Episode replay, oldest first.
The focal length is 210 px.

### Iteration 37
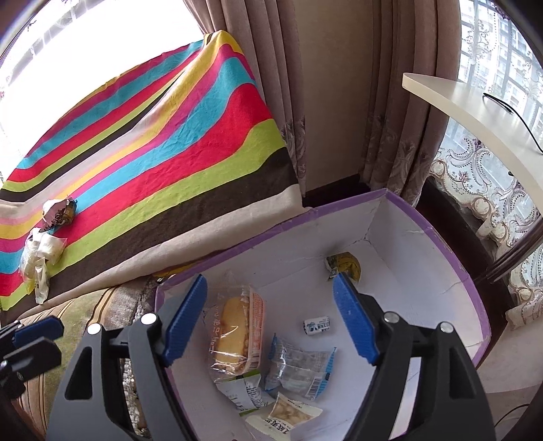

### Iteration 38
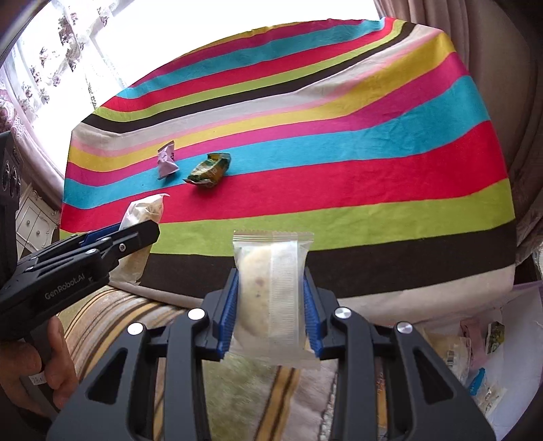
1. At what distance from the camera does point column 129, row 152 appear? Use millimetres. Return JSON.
{"estimate_mm": 415}
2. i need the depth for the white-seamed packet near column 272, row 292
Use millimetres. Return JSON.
{"estimate_mm": 103}
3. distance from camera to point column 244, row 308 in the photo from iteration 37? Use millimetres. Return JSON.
{"estimate_mm": 225}
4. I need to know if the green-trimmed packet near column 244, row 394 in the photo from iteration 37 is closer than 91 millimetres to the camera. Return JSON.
{"estimate": false}
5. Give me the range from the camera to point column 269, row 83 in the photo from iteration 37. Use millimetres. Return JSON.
{"estimate_mm": 444}
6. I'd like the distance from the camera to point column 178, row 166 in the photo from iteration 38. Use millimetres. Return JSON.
{"estimate_mm": 314}
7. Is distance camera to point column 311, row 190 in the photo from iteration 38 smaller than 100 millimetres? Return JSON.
{"estimate": false}
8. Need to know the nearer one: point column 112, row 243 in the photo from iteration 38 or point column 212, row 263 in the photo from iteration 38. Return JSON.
{"estimate": "point column 112, row 243 in the photo from iteration 38"}
